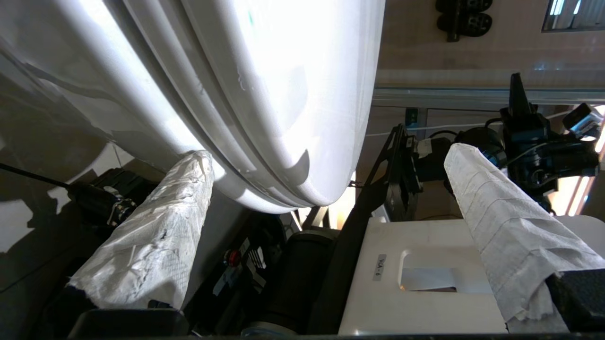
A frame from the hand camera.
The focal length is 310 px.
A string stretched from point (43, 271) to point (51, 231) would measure 5.8 centimetres.
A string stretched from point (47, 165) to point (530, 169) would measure 76.9 centimetres.
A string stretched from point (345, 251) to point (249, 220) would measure 19.3 centimetres.
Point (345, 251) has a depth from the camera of 43.0 centimetres.
